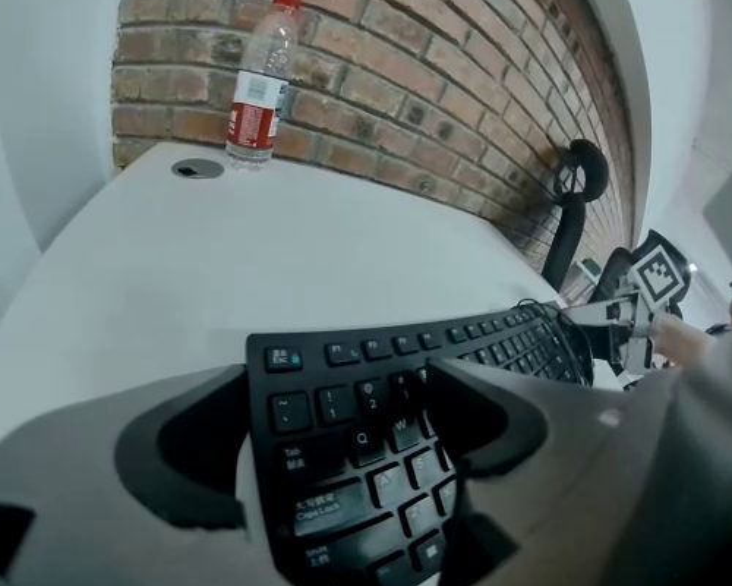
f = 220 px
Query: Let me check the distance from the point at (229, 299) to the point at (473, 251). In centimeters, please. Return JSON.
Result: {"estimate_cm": 37.4}
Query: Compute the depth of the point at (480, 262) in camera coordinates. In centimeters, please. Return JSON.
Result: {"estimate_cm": 35.1}
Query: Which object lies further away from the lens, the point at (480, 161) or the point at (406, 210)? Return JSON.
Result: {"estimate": "point at (480, 161)"}
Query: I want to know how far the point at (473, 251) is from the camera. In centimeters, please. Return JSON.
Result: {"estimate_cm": 36.9}
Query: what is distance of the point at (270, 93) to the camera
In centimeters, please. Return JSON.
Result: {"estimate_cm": 17.2}
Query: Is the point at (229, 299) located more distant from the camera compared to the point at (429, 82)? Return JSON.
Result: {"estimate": false}
